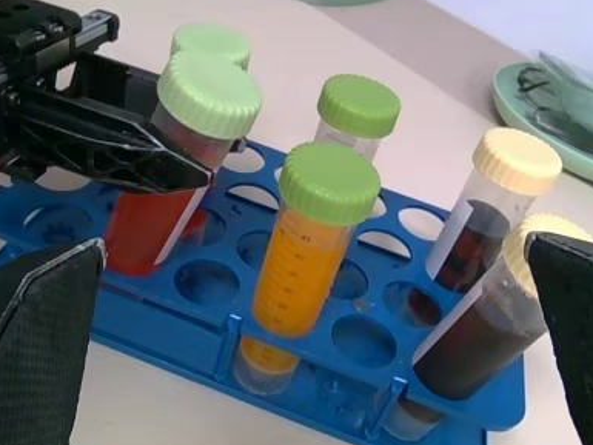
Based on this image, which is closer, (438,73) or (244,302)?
(244,302)

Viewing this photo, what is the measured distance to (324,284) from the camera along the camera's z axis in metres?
0.231

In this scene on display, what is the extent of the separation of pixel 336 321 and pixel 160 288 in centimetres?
7.4

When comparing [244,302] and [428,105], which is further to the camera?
[428,105]

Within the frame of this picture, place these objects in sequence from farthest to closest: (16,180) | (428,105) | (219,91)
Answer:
(428,105), (16,180), (219,91)

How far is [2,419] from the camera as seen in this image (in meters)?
0.064

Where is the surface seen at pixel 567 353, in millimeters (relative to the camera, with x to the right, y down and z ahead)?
(39, 19, 91)

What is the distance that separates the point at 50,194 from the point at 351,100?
13.9cm

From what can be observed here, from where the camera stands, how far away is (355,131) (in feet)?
0.835

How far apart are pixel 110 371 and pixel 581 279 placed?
216mm

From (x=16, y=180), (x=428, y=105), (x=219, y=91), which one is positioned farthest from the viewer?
(x=428, y=105)

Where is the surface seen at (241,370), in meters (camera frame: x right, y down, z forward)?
(-0.024, 0.063, 0.260)

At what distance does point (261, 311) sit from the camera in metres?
0.242

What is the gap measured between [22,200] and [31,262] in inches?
7.92

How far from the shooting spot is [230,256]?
0.883 ft

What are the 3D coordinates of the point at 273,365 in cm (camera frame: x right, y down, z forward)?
(-1.0, 6.0, 25.5)

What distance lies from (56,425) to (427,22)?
69.2cm

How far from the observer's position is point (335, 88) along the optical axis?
0.257m

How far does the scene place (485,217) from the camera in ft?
0.876

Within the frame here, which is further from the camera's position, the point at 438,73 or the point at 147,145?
the point at 438,73

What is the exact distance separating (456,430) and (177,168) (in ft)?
0.567

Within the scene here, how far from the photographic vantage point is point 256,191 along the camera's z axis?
13.16 inches

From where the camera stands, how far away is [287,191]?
0.686 feet
